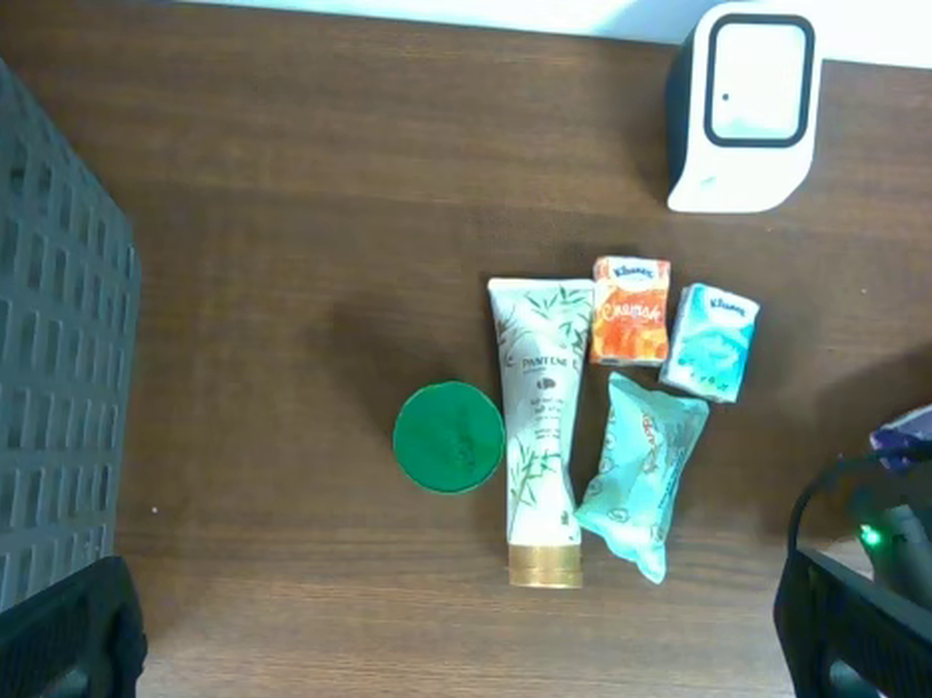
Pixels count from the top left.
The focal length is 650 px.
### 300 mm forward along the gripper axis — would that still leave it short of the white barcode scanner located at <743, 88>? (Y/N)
Y

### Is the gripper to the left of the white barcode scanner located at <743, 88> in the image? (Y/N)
Y

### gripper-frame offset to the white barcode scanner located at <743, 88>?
188 mm to the right, 46 mm up and 401 mm forward

